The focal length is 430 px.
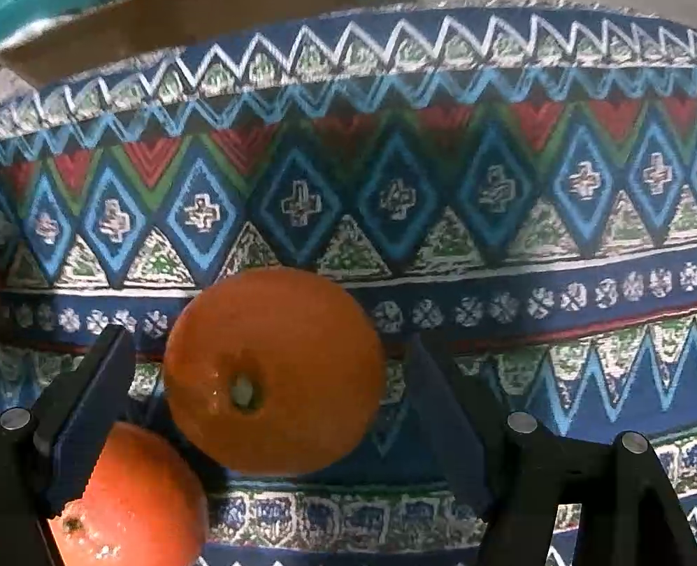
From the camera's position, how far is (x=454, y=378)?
3.53 inches

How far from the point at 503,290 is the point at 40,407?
0.463ft

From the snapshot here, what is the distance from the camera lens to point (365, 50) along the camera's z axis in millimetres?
135

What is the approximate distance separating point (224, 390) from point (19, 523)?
60 millimetres

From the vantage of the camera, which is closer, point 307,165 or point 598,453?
point 598,453

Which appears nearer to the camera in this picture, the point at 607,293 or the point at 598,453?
the point at 598,453

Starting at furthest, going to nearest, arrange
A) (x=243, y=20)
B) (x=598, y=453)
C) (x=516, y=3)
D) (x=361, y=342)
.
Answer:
(x=243, y=20)
(x=516, y=3)
(x=361, y=342)
(x=598, y=453)

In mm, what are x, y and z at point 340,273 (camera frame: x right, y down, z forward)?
(-3, -3, 150)

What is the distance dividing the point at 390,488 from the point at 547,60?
0.166 meters

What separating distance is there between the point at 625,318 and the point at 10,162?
0.873 feet

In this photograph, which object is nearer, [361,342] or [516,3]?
[361,342]

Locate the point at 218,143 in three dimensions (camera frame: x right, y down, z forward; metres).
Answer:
(-0.046, -0.049, 0.142)

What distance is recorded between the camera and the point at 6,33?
0.215m

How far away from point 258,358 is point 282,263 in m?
0.057

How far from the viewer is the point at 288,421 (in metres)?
0.101

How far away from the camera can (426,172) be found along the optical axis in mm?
144

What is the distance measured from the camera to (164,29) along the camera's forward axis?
0.904ft

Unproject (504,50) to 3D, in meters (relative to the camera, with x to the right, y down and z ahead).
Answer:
(0.060, -0.080, 0.133)

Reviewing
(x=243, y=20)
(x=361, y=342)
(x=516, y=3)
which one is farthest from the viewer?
(x=243, y=20)

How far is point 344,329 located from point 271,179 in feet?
0.217

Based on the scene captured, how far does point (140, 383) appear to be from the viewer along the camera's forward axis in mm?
153

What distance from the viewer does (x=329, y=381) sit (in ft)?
0.337

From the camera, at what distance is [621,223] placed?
0.141m
